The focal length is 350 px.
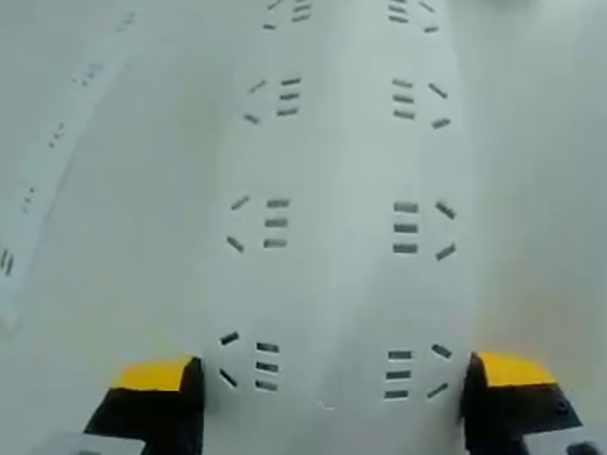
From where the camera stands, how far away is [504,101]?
13.8cm

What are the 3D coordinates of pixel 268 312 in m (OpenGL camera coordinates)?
(-0.010, -0.025, -0.100)

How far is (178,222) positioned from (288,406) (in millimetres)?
92

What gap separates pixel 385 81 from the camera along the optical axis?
110 millimetres

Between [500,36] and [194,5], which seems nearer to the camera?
[500,36]

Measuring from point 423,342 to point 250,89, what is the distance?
0.105 m

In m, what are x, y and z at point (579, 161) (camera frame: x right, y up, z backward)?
(0.134, 0.029, -0.128)

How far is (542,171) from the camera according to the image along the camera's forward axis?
0.130 meters

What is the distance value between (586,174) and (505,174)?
0.160 feet

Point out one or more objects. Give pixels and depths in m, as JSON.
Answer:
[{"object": "power strip", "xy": [334, 230], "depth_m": 0.102}]

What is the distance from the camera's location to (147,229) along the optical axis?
0.150 metres

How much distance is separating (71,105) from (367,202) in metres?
0.191

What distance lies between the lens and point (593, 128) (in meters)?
0.129

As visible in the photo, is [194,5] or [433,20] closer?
[433,20]

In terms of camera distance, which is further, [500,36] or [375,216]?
[500,36]

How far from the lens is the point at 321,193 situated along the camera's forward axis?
0.107 meters

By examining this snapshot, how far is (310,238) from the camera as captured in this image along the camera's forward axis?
0.338 feet

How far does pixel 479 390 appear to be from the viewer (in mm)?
84
